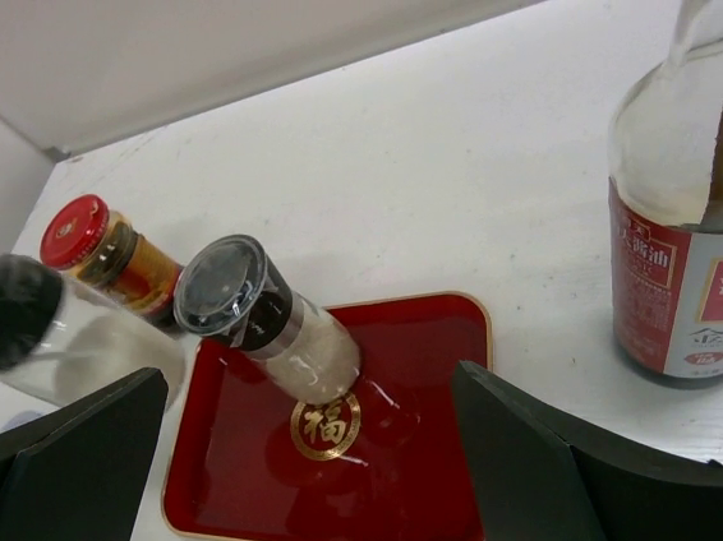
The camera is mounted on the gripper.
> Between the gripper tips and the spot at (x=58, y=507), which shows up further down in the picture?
The spot at (x=58, y=507).
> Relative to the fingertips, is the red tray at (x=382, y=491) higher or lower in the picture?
Lower.
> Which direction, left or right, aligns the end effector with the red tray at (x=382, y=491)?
right
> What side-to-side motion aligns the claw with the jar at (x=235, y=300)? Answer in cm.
4 to the left
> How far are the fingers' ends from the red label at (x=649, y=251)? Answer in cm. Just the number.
13
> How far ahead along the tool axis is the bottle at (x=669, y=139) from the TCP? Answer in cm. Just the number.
5
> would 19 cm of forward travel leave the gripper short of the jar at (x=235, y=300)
No.
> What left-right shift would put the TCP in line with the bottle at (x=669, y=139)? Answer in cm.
11 to the right
